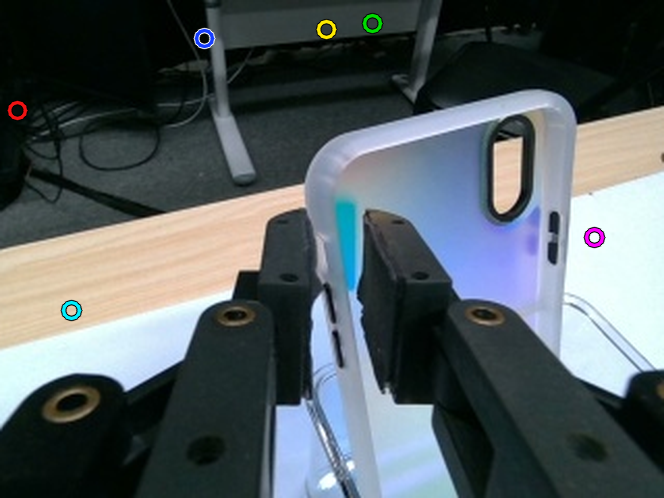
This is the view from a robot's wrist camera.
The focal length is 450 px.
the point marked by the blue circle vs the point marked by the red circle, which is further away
The point marked by the blue circle

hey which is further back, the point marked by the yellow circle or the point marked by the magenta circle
The point marked by the yellow circle

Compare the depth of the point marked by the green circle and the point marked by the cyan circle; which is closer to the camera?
The point marked by the cyan circle

